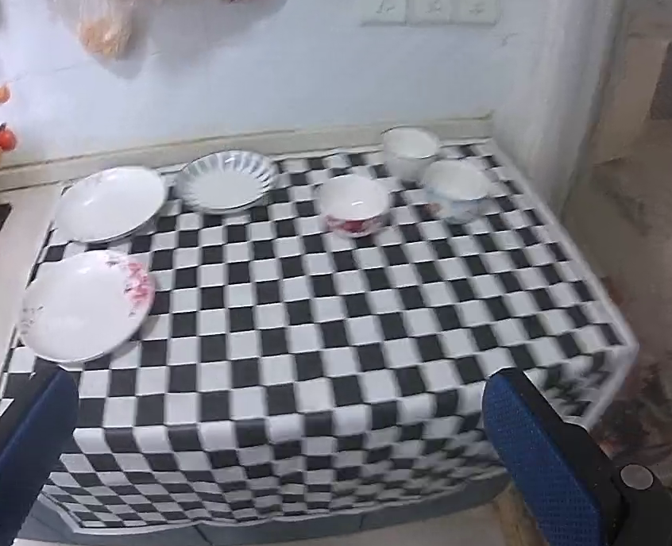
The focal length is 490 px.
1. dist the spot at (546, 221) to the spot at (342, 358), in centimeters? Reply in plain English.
The spot at (546, 221) and the spot at (342, 358) sit about 44.4 cm from each other.
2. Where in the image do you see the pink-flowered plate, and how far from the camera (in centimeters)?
(88, 305), 62.9 cm
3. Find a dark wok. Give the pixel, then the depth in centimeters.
The camera can't see the dark wok from here.
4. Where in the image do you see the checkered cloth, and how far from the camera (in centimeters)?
(346, 319), 64.4 cm
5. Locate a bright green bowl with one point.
I don't see a bright green bowl.
